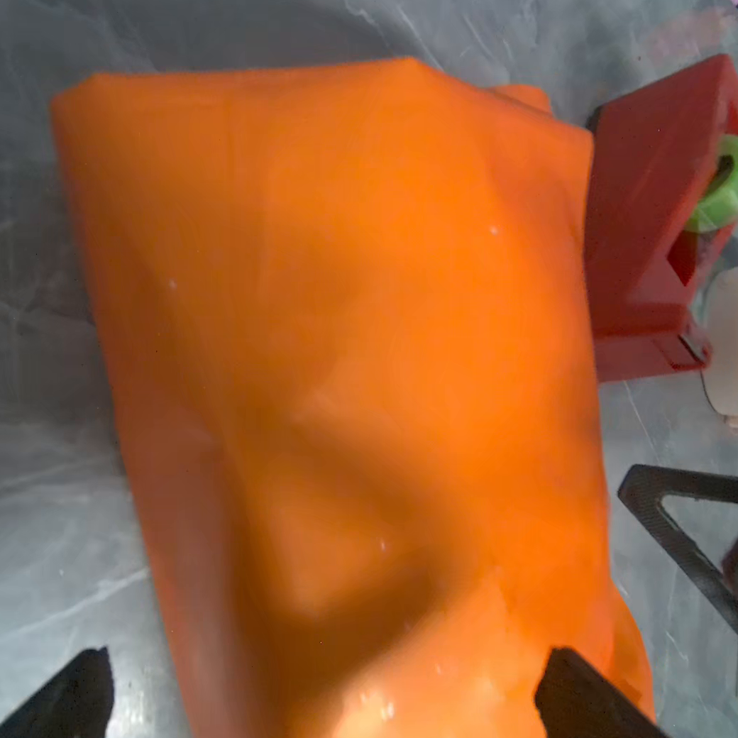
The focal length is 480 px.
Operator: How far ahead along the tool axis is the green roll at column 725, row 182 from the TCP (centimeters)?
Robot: 19
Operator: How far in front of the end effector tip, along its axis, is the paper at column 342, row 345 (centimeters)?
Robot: 3
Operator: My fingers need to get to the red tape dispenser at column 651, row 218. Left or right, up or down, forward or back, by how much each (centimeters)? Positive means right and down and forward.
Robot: [16, -6, 19]
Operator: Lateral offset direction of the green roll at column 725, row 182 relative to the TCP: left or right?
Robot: right
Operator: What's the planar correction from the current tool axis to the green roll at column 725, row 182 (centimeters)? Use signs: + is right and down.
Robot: [20, -8]
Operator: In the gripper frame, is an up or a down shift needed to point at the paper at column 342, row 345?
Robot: up
